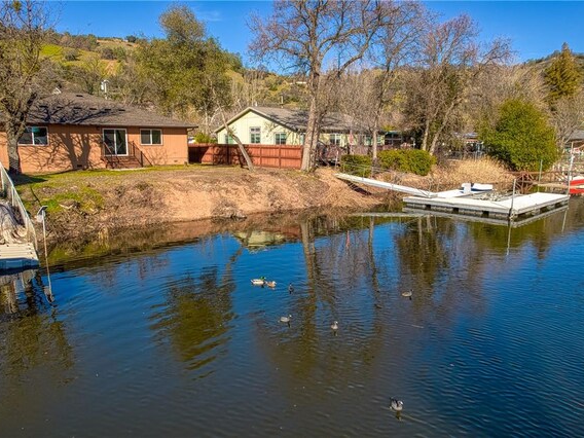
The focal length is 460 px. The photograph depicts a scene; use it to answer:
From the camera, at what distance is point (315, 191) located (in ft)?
102

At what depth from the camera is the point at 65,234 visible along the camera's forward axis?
19.3m

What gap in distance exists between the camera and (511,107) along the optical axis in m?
41.9

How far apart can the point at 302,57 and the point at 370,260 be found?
20104 millimetres

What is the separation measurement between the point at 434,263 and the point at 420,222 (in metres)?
8.78

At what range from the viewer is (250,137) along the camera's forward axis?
1728 inches

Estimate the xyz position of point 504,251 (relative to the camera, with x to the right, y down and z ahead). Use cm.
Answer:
(865, 132, 1883)

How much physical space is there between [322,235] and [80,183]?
12402mm

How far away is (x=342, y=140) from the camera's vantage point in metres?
45.1

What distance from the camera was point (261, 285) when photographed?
45.3 feet

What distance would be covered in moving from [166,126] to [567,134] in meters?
46.5

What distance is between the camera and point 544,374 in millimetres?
8933

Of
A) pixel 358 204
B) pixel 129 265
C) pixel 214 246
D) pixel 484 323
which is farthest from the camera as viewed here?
pixel 358 204

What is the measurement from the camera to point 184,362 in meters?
9.34

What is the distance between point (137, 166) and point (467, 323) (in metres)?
26.8

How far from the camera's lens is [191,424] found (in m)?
7.39

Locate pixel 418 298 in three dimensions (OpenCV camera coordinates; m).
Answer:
(3.58, 2.25, 12.99)

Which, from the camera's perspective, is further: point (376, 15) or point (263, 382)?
point (376, 15)

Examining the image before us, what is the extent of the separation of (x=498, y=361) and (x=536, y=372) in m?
0.70

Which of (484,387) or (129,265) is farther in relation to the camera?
(129,265)

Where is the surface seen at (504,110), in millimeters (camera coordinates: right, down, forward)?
(19527, -9984, 42517)

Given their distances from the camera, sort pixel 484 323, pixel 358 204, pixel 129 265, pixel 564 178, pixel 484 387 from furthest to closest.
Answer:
pixel 564 178
pixel 358 204
pixel 129 265
pixel 484 323
pixel 484 387

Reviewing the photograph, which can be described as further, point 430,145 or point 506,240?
point 430,145
